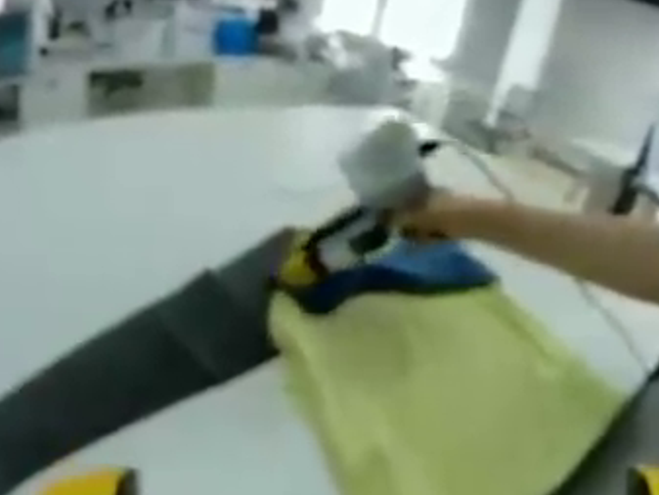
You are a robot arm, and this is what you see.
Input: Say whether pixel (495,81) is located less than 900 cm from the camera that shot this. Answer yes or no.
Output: Yes.
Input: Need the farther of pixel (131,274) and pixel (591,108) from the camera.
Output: Pixel (591,108).
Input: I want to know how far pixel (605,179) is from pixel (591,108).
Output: 276 cm.
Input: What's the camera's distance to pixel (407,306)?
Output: 47 cm.
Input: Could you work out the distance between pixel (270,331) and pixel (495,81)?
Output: 455 cm.
